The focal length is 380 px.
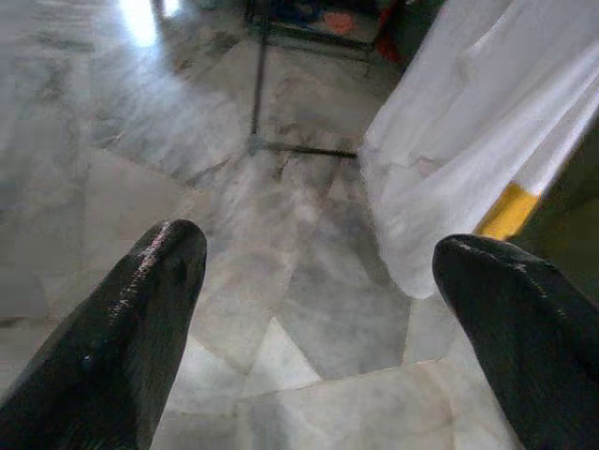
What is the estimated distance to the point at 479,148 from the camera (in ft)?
1.944

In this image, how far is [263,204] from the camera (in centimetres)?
104.0

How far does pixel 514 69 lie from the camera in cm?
55.3

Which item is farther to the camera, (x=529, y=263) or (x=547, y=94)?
(x=547, y=94)

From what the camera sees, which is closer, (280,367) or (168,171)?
(280,367)

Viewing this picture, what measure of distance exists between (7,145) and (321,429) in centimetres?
101.6

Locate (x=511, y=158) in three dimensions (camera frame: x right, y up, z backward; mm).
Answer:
(317, 100, -572)

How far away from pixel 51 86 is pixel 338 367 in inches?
45.39

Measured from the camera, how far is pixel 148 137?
1.103 metres

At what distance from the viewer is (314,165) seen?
119.4 centimetres

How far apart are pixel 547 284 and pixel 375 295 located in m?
0.901

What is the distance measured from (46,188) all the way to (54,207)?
6.3 cm

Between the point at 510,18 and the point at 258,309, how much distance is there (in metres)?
0.697

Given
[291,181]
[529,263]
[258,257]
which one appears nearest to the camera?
[529,263]

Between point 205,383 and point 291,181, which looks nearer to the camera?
point 205,383

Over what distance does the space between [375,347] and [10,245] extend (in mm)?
837

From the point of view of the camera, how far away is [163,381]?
0.076 meters

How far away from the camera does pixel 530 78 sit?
543 mm

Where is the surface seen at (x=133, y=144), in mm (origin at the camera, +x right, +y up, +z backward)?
(-476, 227, -1069)

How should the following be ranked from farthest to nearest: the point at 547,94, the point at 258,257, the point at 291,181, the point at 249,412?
the point at 291,181, the point at 258,257, the point at 249,412, the point at 547,94

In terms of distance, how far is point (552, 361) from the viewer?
6.3 cm

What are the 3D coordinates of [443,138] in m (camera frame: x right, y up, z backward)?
(0.244, 0.150, -0.654)

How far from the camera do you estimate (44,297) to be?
2.576 ft
